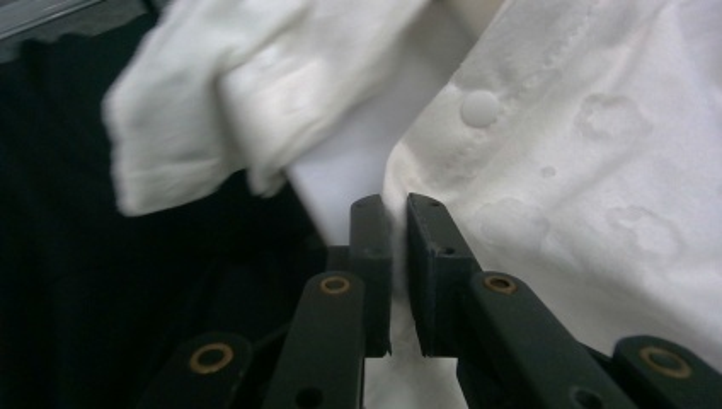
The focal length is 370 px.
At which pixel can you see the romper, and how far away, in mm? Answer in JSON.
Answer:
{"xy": [598, 154], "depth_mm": 108}

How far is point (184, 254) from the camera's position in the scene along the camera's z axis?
23.1 cm

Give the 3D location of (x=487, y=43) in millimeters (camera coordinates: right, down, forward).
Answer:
(37, -47, 108)

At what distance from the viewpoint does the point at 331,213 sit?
0.119 metres

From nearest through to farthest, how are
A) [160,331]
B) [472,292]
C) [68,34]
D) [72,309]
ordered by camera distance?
1. [472,292]
2. [72,309]
3. [160,331]
4. [68,34]

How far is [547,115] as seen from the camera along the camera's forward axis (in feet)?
0.371

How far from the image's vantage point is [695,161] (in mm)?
106

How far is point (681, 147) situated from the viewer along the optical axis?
10.8cm

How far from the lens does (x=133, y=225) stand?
0.695 ft

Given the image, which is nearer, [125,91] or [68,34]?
[125,91]

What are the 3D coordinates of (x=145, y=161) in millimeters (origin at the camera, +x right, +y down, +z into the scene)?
(-80, -16, 138)

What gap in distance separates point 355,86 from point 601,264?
8.6cm

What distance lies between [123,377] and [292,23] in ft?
0.614

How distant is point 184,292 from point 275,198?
0.082 meters

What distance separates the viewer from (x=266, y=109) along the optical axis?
0.394 feet

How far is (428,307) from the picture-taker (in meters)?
0.075

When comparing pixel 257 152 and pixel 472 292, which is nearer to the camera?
pixel 472 292

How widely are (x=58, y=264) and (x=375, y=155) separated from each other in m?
0.177
